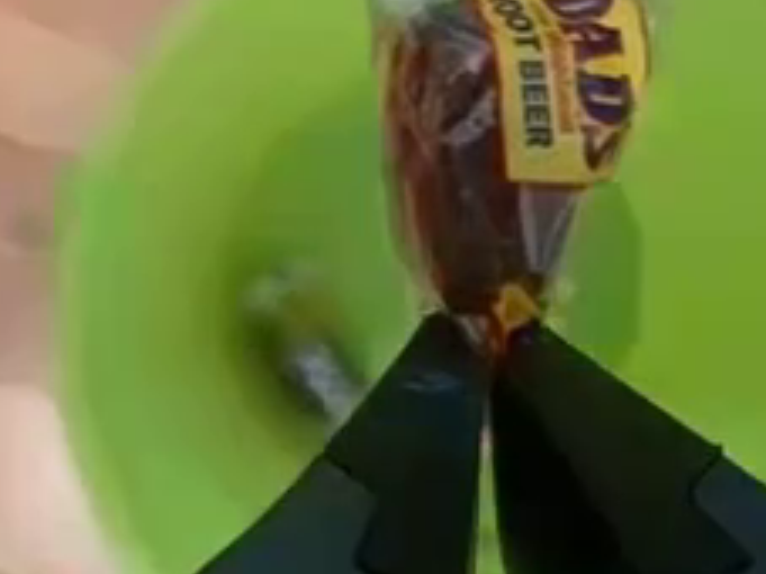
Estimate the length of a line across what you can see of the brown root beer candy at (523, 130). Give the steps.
Physical span ~ 2.4 cm
Edges: (385, 149), (632, 116)
Span in the image = sqrt((632 - 385)**2 + (149 - 116)**2) = 249 px
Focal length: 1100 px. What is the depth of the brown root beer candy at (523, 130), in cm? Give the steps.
Depth = focal length * physical span / span in the image = 1100 * 2.4 / 249 = 10.6 cm
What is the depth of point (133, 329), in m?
0.18
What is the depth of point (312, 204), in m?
0.28
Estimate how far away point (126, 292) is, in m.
0.18
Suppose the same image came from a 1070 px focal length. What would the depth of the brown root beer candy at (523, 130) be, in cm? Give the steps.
Depth = focal length * physical span / span in the image = 1070 * 2.4 / 249 = 10.3 cm
